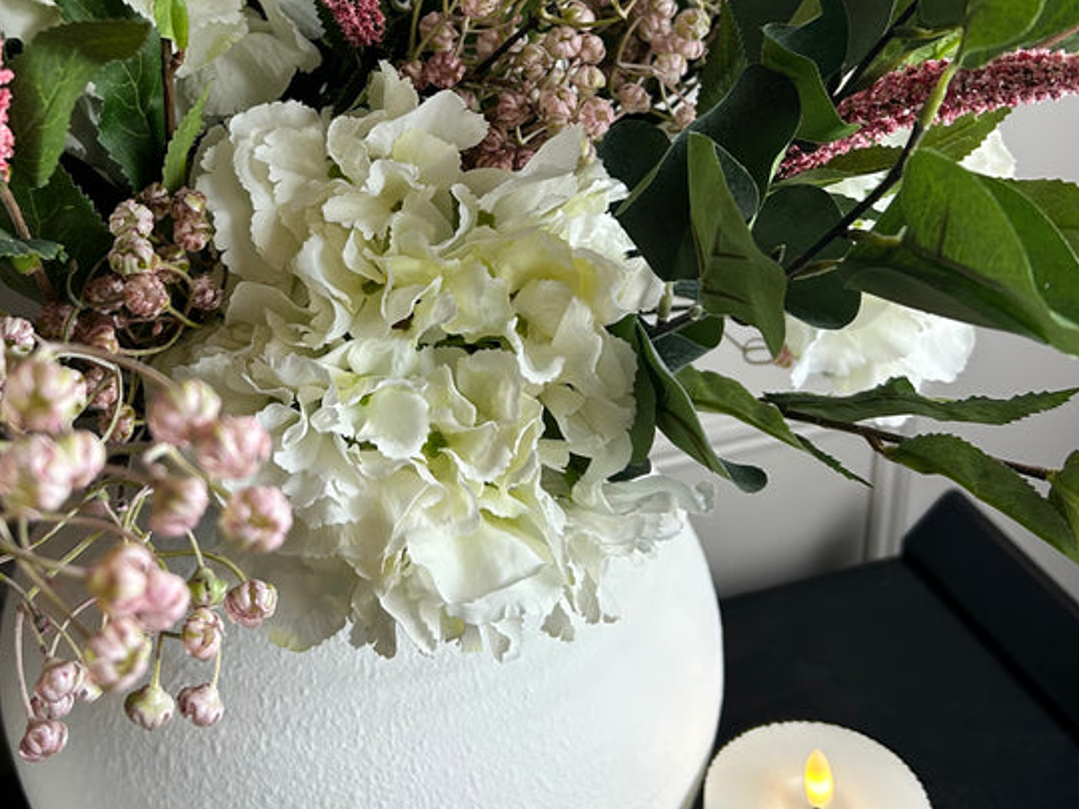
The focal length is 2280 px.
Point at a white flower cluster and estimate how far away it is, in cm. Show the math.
Position in the image: (432, 370)
Endpoints: (348, 114), (518, 634)
Span in pixels = √((518 - 348)² + (634 - 114)²) = 547 px
True span ≈ 16.0 cm
Depth = focal length × true span / span in pixels = 2280 × 16.0 / 547 = 66.7 cm
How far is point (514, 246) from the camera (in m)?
0.666
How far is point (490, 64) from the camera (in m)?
0.743
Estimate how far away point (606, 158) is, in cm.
67.9
